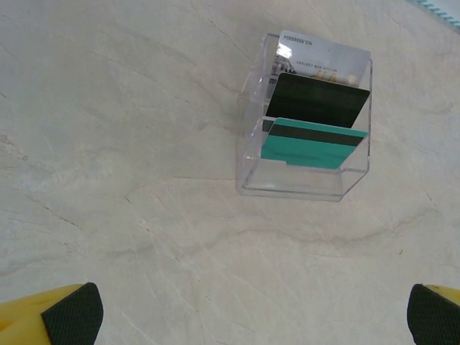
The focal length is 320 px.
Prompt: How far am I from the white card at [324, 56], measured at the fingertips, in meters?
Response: 0.225 meters.

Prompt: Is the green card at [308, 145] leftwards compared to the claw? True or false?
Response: False.

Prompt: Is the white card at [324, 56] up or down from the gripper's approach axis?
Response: Up.

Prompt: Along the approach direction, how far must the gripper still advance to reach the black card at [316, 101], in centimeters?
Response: 19.5 centimeters.

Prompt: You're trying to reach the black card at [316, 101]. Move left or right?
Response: Right.

